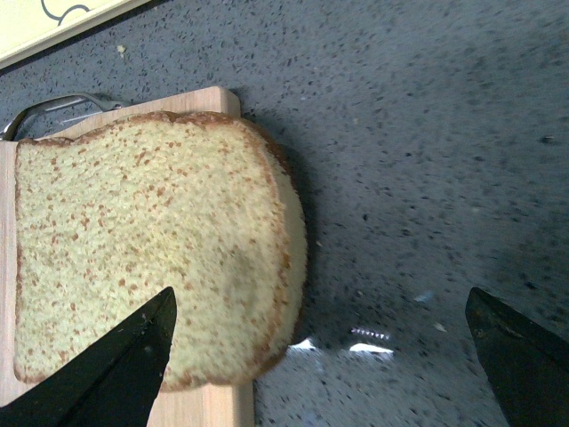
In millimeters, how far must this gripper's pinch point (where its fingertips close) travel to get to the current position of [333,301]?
37

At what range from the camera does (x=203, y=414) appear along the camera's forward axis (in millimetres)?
138

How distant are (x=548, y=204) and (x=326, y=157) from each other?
0.075 metres

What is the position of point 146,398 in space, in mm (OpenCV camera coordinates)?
(-33, 43, 84)

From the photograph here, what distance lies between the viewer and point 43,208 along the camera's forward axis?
169mm

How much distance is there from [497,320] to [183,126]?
119 millimetres

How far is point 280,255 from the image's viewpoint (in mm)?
114

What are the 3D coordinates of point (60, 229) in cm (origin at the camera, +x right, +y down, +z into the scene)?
(-10.4, 0.6, 16.3)

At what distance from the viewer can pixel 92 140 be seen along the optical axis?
15.6cm

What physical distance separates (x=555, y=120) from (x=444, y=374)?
0.295 ft

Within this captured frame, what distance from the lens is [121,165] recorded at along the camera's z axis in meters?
0.148

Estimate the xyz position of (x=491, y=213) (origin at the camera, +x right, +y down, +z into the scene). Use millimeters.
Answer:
(68, -2, 116)

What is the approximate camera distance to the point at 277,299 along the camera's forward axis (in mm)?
113

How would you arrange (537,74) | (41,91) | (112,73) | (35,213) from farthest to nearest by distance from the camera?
(41,91)
(112,73)
(35,213)
(537,74)

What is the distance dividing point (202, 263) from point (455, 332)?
0.296 ft

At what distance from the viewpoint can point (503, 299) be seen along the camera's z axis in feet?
0.371

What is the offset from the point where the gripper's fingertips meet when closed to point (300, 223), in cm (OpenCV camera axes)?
(-0.3, -2.1, 2.0)

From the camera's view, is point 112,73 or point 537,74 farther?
point 112,73

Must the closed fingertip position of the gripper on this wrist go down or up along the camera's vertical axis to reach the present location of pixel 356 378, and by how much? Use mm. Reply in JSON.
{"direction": "down", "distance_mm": 36}

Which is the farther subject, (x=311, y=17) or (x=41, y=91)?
(x=41, y=91)

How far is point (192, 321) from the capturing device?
128 mm

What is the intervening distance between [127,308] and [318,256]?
0.261 ft

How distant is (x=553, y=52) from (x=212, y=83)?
13.1 cm

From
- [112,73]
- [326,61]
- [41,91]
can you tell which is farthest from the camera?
[41,91]

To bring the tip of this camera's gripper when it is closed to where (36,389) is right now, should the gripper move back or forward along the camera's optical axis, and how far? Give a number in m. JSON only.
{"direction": "back", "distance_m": 0.037}

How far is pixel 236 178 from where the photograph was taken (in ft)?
0.405

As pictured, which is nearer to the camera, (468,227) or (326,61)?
(468,227)
